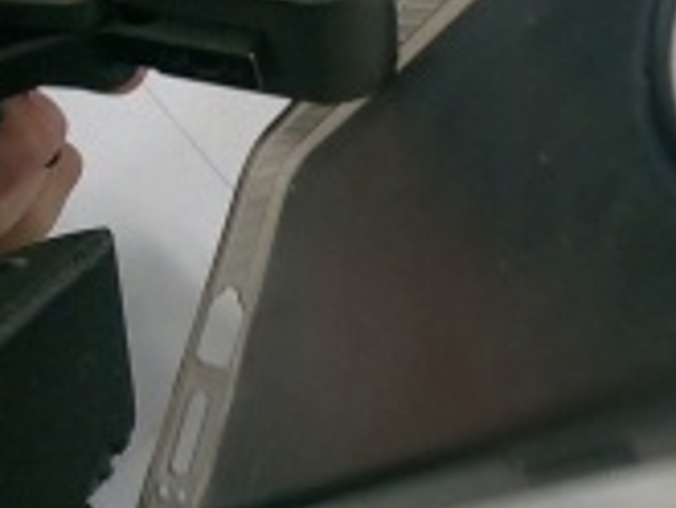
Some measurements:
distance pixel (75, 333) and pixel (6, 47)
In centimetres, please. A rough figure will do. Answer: Roughly 7 centimetres
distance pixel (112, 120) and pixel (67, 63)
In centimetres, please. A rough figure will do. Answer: Roughly 29 centimetres
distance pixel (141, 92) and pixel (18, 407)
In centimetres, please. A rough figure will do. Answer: Roughly 37 centimetres
